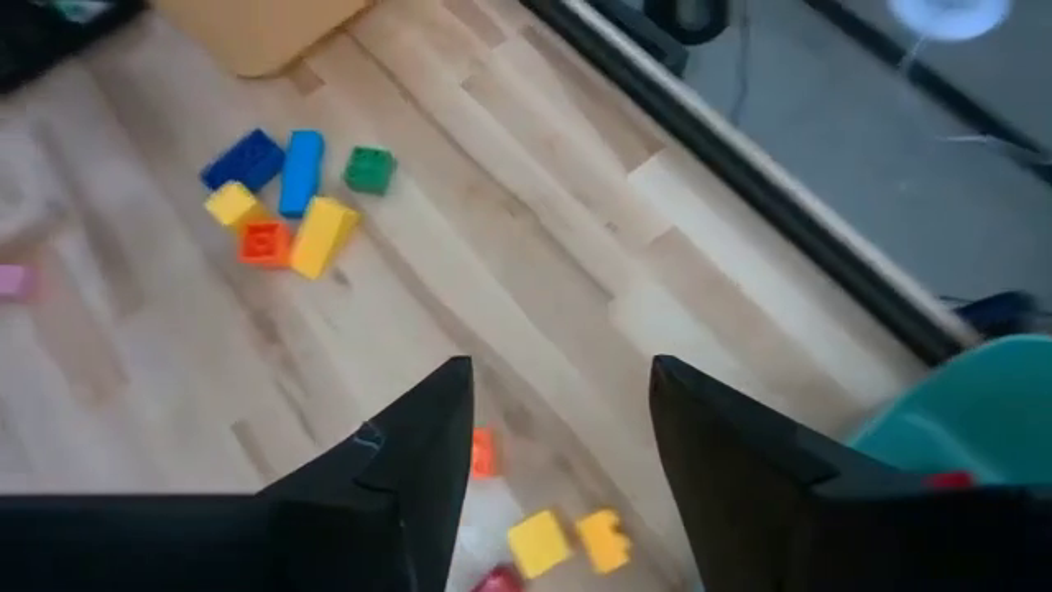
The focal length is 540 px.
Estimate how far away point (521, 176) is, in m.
0.434
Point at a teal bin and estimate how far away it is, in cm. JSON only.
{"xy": [970, 425], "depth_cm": 32.7}
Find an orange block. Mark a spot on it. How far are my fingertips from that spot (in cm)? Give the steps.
Where the fingertips would meet: at (576, 384), depth ≈ 10.9 cm
Orange block: at (265, 249), depth ≈ 40.7 cm
Ahead = object depth − fingertip depth = 40.7 − 10.9 = 29.8 cm
Right of the fingertips ≈ -20.8 cm
Down from the fingertips ≈ -5.2 cm
Straight-line distance = √(ahead² + right² + down²) = √(29.8² + (-20.8)² + (-5.2)²) = 36.7 cm
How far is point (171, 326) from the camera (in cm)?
41.6
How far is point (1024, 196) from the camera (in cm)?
127.3
